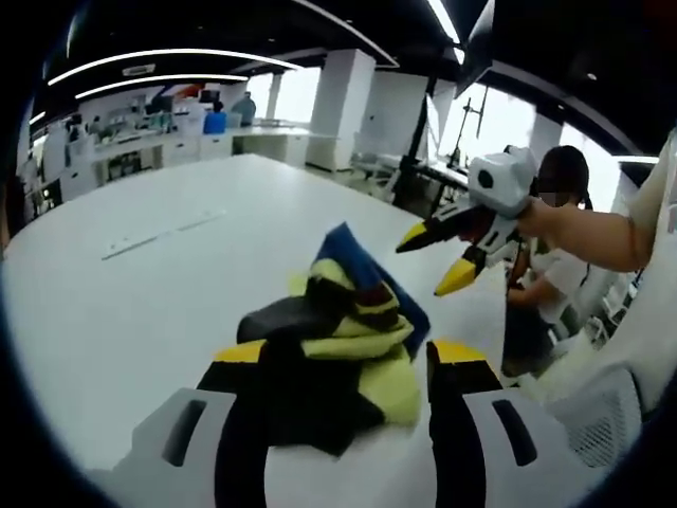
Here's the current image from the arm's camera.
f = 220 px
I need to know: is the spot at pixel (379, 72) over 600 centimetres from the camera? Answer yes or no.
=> no
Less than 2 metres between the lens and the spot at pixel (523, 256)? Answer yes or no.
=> yes
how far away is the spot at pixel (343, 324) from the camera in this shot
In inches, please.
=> 7.4 inches
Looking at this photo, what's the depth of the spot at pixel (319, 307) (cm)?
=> 20.4 centimetres
